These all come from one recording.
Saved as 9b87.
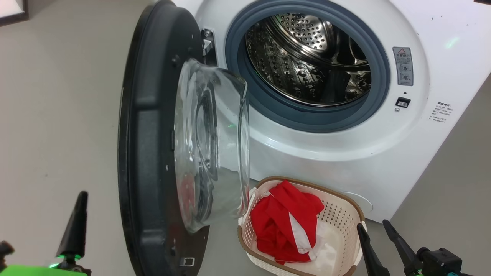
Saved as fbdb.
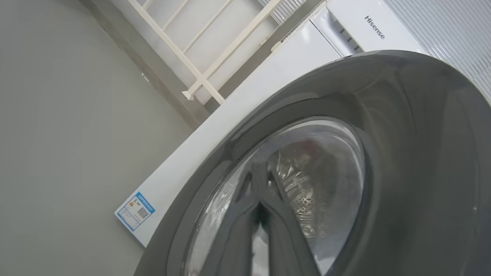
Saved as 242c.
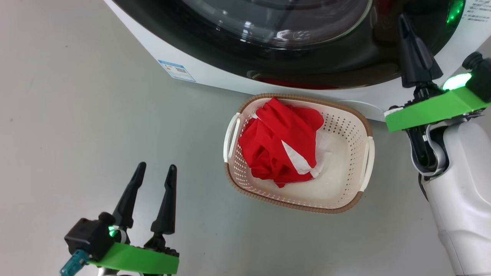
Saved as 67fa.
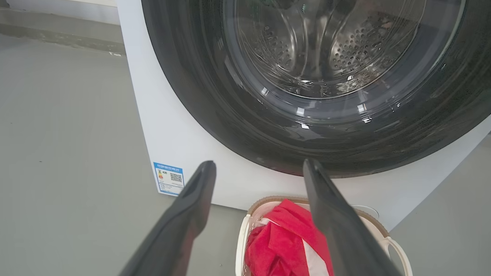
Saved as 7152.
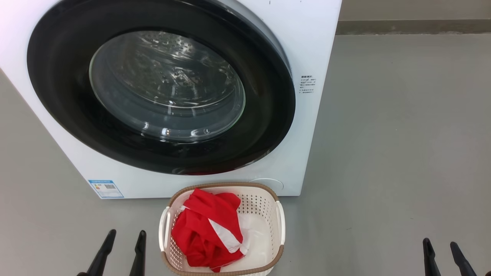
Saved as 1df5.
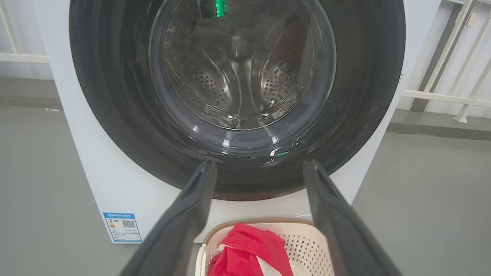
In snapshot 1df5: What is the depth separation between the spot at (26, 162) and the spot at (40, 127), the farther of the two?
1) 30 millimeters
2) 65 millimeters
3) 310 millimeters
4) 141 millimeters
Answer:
4
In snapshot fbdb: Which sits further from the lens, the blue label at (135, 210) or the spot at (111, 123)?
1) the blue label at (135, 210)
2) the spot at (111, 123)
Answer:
2
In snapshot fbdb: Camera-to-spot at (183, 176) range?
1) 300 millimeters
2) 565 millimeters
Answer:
2
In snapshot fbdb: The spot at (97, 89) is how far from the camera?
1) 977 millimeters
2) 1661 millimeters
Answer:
1
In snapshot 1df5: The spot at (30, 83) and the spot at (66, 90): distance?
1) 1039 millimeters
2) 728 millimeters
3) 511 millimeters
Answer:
1
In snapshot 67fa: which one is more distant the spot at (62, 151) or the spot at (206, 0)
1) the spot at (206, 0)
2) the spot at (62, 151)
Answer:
2
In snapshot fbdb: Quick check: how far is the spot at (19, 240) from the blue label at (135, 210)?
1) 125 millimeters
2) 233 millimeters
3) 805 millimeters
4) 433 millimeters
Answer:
2
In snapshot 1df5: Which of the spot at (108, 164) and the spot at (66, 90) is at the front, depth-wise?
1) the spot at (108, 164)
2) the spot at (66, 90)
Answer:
2
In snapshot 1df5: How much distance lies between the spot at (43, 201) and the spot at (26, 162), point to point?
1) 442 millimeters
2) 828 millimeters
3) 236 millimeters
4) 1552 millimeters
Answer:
3
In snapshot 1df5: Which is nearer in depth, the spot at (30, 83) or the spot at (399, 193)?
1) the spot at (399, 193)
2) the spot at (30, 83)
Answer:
1
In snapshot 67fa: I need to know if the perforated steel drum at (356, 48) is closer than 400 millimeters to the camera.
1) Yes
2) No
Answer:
1
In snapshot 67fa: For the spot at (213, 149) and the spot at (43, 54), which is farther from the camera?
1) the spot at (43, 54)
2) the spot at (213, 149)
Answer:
1
